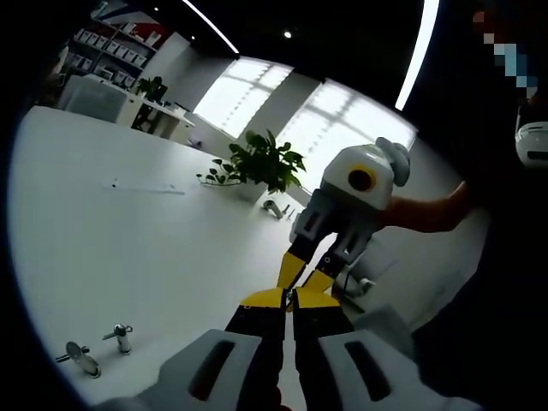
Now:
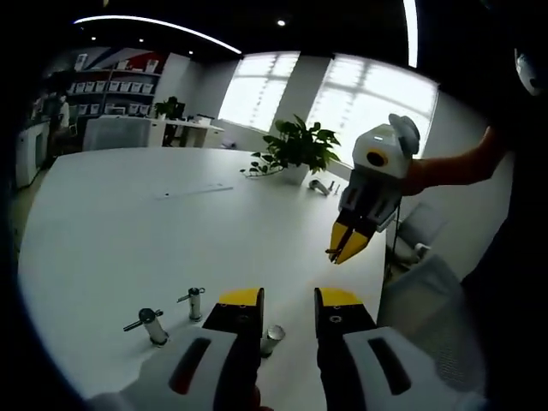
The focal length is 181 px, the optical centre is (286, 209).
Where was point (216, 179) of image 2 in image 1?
[170, 179]
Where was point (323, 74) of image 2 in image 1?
[307, 96]
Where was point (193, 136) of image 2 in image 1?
[164, 124]
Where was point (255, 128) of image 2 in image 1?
[225, 132]
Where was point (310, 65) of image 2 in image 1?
[298, 83]
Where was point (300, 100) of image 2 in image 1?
[276, 116]
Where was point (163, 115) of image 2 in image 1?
[144, 93]
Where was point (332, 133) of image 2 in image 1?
[300, 157]
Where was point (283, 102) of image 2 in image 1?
[260, 113]
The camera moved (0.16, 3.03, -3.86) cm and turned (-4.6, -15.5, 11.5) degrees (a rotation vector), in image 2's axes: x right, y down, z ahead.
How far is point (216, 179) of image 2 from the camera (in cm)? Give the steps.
Same point in image 1: (170, 179)
Lens distortion: too large to triangulate
Depth by eye ≈ 65.7 cm
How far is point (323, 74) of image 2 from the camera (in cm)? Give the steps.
Same point in image 1: (307, 96)
Lens distortion: too large to triangulate
Depth by eye ≈ 228.7 cm
